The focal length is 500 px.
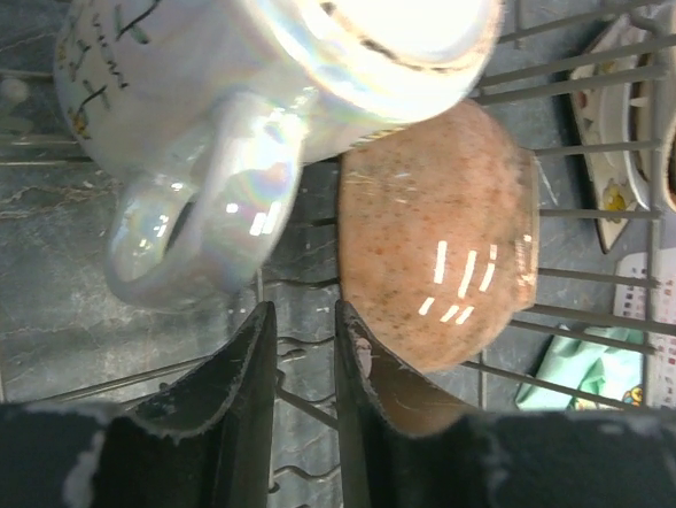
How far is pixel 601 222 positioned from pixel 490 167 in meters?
0.432

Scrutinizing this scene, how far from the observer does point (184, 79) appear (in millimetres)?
105

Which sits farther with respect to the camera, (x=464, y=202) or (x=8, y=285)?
(x=8, y=285)

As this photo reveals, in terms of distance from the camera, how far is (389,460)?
2.39 inches

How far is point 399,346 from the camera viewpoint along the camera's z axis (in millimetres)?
189

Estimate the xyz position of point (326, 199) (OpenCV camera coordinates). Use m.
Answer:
(-0.007, -0.033, 0.300)

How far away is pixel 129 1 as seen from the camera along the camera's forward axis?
0.109 m

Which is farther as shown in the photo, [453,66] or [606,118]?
[606,118]

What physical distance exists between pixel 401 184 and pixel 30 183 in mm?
148

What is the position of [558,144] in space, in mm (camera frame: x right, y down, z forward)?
(213, -107, 492)

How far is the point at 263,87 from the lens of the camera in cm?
9.8

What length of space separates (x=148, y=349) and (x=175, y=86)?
16.1 cm

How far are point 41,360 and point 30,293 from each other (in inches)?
1.15

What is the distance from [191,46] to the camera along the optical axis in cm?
10.0

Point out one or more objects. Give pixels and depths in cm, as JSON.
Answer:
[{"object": "tan bowl", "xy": [437, 249], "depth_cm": 17.0}]

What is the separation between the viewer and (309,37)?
0.091 m

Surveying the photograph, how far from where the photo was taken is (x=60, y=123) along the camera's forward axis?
0.649 ft

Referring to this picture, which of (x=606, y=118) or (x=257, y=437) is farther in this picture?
(x=606, y=118)
